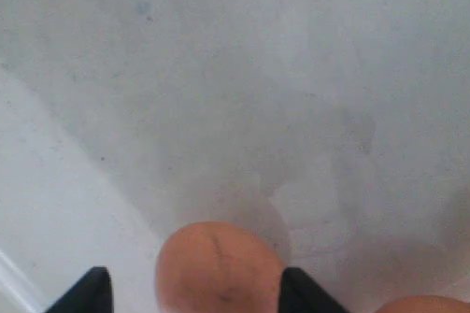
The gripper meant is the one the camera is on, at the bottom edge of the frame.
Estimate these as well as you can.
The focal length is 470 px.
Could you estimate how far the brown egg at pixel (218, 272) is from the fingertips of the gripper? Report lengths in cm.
2.4
